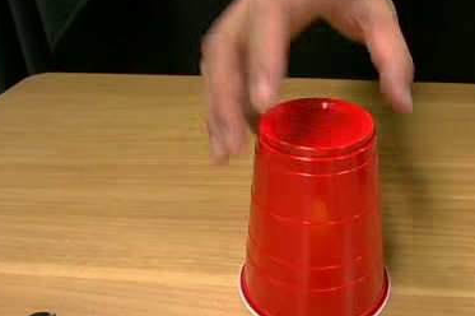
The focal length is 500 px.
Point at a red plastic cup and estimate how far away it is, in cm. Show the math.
Location: (313, 279)
Endpoints: (250, 217), (380, 217)
Size in the image = 380 − 250 = 130 px
Physical size ≈ 7.1 cm
Distance = focal length × physical size ÷ size in the image = 500 × 7.1 ÷ 130 = 27.3 cm
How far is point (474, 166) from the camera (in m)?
0.44
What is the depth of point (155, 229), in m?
0.37
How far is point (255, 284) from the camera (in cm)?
29.4
